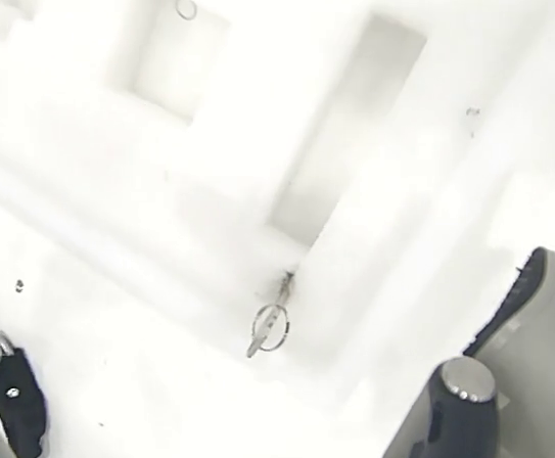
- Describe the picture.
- A bright white surface with rectangular recesses holds a thin metal ring around a small slender item, with dark and grey gripper parts at the lower edges.
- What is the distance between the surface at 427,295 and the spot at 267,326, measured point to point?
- approximately 0.077 meters
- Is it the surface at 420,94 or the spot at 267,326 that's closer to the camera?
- the surface at 420,94
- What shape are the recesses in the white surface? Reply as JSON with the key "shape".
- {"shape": "rectangular"}
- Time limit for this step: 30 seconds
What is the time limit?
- The time limit is 30 seconds.
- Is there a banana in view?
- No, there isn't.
